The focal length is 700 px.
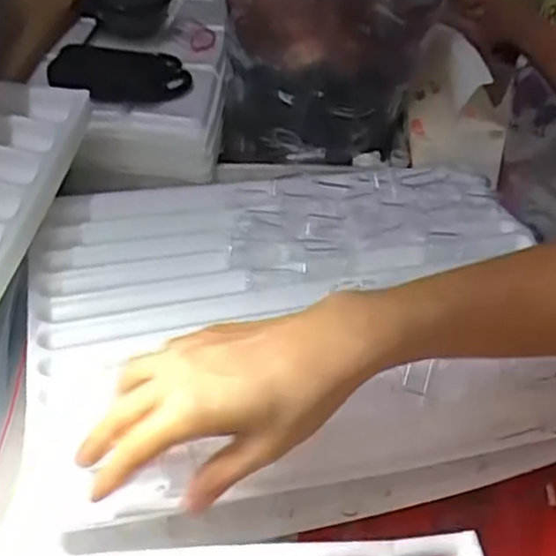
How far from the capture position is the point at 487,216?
23.52 inches

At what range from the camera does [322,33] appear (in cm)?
59.6

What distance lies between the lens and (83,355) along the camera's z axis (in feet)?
1.506

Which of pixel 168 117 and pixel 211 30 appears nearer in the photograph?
pixel 168 117

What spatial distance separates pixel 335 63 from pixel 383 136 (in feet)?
0.364

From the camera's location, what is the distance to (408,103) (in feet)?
2.342

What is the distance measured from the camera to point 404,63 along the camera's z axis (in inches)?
26.22

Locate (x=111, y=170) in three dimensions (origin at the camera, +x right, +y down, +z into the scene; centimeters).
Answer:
(-15.5, -9.8, 67.5)

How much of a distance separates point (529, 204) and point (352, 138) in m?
0.548

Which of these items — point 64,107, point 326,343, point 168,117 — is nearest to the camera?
point 326,343

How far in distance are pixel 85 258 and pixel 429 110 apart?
360 mm

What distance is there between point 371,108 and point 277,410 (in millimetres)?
424

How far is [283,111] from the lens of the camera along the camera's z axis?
2.197 ft

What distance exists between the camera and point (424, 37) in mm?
657

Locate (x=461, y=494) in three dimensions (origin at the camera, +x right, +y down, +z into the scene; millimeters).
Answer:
(121, 142, 442)

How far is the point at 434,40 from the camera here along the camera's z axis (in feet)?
2.211

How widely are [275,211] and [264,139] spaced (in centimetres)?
14.7

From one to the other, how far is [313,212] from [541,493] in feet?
0.896

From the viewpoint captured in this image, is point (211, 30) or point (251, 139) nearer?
point (251, 139)

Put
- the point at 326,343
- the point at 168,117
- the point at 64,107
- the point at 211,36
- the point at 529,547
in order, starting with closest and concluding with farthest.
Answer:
the point at 326,343, the point at 529,547, the point at 64,107, the point at 168,117, the point at 211,36

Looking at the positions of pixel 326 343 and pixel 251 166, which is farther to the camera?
pixel 251 166

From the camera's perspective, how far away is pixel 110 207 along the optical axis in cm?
58.5

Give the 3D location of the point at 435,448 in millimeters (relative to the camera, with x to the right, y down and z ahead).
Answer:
(96, 104, 415)
